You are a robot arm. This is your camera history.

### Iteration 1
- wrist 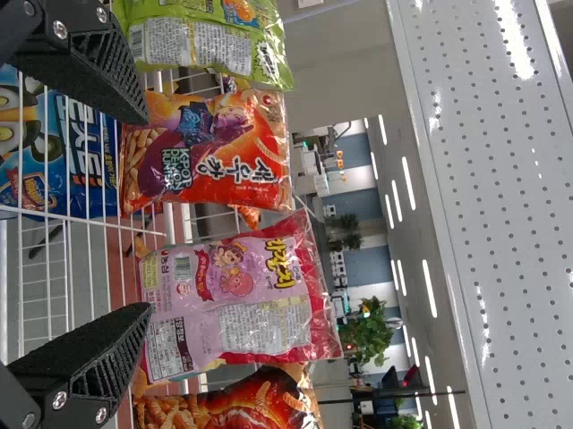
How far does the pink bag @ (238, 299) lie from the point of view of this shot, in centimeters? 37.0

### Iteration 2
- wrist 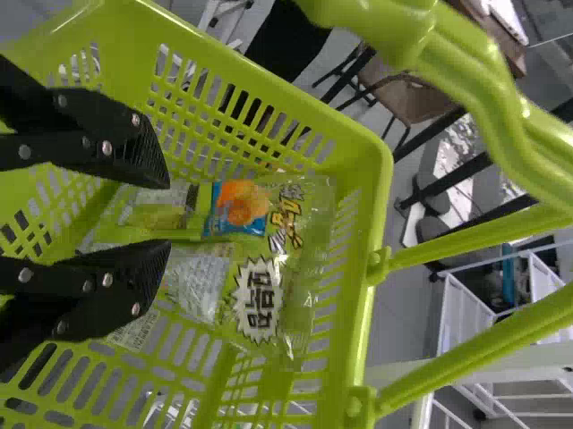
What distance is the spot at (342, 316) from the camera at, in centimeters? 21.3

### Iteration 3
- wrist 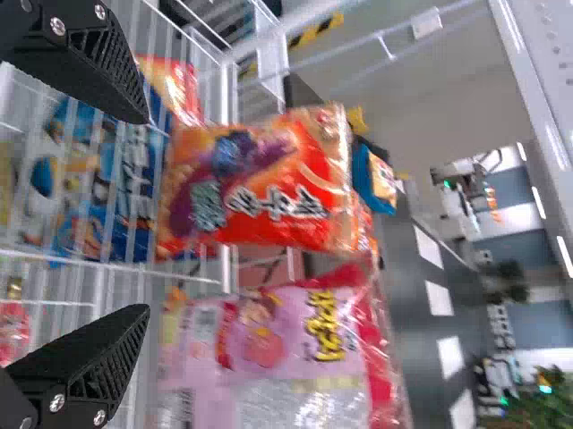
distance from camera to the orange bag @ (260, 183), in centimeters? 33.0
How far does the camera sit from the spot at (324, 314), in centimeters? 29.2
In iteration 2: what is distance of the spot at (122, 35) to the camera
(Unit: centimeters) 27.3
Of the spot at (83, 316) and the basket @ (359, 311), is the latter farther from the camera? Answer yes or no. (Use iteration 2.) yes
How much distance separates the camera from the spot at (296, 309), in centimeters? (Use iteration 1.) 38.6
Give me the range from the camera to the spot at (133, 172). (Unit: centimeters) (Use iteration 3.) 41.4
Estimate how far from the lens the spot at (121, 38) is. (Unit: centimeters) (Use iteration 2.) 27.4
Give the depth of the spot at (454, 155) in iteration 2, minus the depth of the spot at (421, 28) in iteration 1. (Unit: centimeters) 220.1
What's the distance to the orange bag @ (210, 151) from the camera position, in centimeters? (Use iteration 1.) 39.4
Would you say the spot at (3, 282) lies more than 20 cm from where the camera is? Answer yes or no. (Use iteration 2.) no
